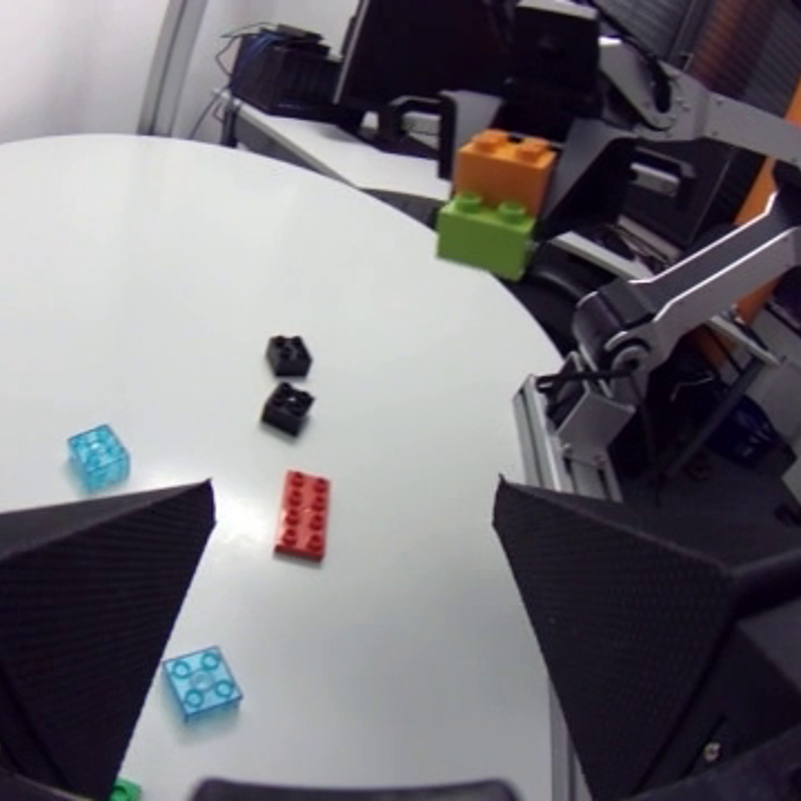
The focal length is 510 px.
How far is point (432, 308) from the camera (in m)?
0.63
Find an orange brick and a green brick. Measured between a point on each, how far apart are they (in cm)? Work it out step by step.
Orange brick: at (499, 165), depth ≈ 15.8 cm
Green brick: at (486, 234), depth ≈ 16.1 cm
Difference in the image plane ≈ 2.5 cm
Depth difference = 16.1 - 15.8 = 0.3 cm
Total distance = sqrt(difference in the image plane^2 + depth difference^2) = sqrt(2.5^2 + 0.3^2) = 2.5 cm
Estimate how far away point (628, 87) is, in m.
0.25
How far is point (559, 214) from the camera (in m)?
0.17
